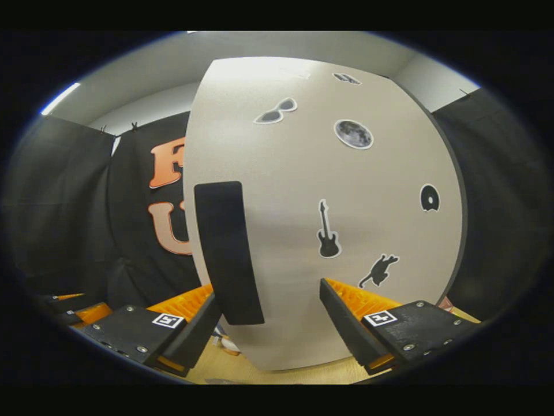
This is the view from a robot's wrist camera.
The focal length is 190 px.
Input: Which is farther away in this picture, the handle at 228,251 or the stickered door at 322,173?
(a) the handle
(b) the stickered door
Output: (b) the stickered door
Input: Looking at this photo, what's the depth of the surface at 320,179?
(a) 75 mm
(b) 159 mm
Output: (b) 159 mm
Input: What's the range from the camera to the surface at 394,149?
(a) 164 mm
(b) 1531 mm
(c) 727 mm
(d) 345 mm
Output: (a) 164 mm
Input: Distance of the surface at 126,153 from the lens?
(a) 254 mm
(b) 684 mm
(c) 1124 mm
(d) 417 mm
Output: (b) 684 mm
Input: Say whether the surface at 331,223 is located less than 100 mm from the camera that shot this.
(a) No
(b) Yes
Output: (a) No
